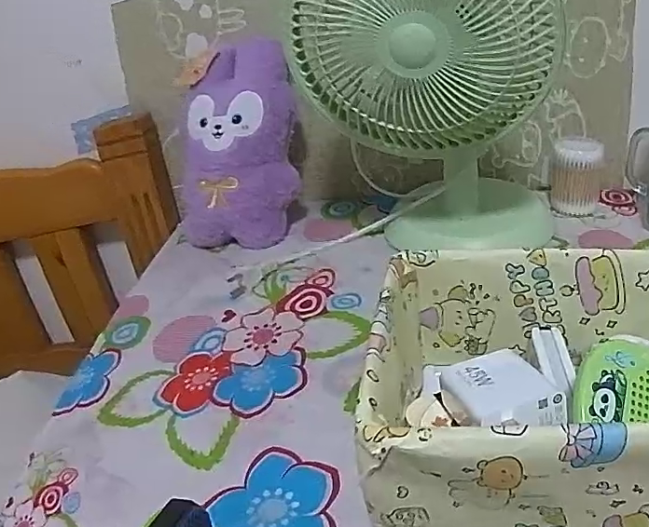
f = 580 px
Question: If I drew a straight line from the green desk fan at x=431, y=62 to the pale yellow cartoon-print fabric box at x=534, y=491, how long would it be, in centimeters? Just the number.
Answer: 30.3

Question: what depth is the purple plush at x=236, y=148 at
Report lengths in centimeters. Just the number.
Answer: 58.4

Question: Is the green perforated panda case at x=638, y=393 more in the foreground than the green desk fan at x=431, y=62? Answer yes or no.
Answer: Yes.

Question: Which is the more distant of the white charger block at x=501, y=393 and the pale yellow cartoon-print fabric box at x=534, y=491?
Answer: white charger block

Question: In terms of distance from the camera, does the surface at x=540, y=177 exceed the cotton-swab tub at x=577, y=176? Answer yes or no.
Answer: Yes.

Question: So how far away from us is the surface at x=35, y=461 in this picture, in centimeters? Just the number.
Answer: 39.1

